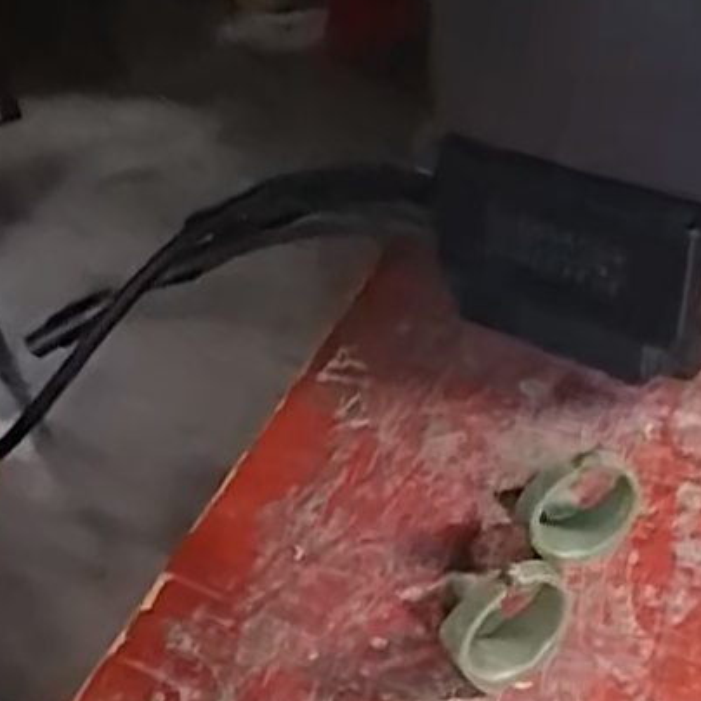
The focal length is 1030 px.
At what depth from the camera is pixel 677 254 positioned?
0.239 metres

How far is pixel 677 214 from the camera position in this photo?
23.6 cm

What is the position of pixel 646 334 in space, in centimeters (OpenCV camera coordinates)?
(7.5, -0.4, 25.9)

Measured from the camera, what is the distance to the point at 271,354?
4.701 ft

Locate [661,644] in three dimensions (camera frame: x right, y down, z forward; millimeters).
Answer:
(64, 60, 200)

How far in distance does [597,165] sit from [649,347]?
0.161 feet

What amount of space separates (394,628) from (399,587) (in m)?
0.011

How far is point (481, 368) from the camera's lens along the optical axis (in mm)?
276

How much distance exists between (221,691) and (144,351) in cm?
131.2

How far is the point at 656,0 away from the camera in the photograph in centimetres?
21.4

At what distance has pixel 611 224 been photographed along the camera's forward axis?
24.8 centimetres

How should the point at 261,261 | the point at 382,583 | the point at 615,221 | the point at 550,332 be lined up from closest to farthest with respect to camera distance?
the point at 382,583 < the point at 615,221 < the point at 550,332 < the point at 261,261

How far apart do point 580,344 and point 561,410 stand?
0.079ft

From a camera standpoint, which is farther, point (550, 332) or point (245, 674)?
point (550, 332)

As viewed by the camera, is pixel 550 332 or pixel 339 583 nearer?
pixel 339 583

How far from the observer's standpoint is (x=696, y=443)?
247 millimetres

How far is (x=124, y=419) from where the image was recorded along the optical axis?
4.896 ft

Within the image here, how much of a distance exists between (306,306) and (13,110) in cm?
123.2

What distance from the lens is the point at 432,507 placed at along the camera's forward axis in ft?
0.775

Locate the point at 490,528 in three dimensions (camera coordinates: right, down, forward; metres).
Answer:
(0.032, 0.041, 0.231)

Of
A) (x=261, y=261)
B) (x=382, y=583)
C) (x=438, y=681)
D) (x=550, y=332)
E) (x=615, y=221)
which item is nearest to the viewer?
(x=438, y=681)

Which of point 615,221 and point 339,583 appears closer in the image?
point 339,583

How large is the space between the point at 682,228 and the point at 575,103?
3.7 centimetres
